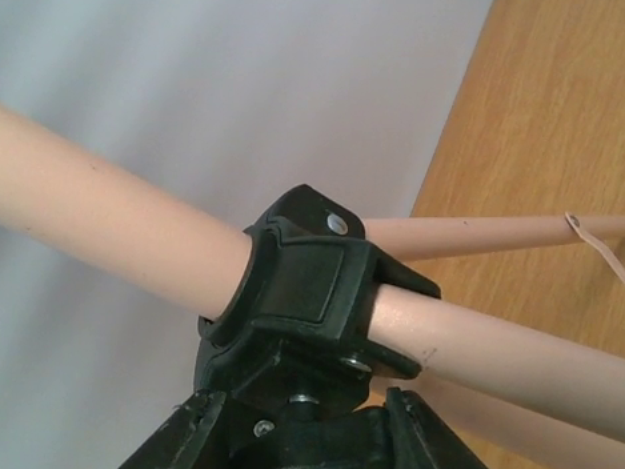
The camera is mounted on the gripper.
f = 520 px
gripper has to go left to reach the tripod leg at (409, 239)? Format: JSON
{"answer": false}
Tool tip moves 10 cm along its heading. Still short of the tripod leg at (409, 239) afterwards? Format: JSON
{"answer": false}
